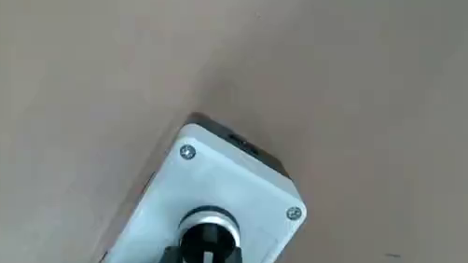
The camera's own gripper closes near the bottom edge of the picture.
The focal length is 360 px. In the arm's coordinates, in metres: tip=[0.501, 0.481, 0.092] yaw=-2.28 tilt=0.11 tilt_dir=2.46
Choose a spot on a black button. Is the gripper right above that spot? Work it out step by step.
Black button: pixel (203, 228)
Where the gripper would land: (206, 262)
Error right in the picture ≈ -0.001 m
Error up in the picture ≈ 0.014 m
Picture right, in the arm's axes = (cos(yaw), sin(yaw)) = (cos(-2.28), sin(-2.28)) = (-0.651, -0.759)
Picture up, in the arm's axes = (-sin(yaw), cos(yaw)) = (0.759, -0.651)
Move = error right × picture right + error up × picture up = -0.001 × (-0.651, -0.759) + 0.014 × (0.759, -0.651) = (0.011, -0.008) m
Target = tip + move = (0.501, 0.481) + (0.011, -0.008) = (0.512, 0.473) m
Length of the move = √(0.011² + (-0.008)²) = 0.014 m
Lined up (within 0.02 m)? 0.014 < 0.02, so yes
